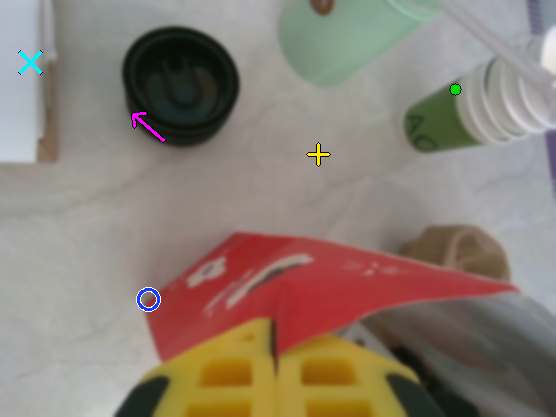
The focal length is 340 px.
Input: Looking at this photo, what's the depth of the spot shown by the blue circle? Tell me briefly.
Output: 29.8 cm from the camera.
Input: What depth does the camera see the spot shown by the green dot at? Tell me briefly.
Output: Maybe 35.3 cm.
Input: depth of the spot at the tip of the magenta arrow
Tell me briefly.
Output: 27.6 cm, roughly.
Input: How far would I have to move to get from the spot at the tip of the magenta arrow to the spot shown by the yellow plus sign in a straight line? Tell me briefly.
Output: That's roughly 19.8 cm.
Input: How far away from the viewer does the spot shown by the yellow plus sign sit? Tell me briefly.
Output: Approximately 38.5 cm.
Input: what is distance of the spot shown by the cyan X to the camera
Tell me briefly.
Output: Somewhere near 22.0 cm.
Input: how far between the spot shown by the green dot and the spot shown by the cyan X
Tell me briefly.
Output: About 37.5 cm apart.
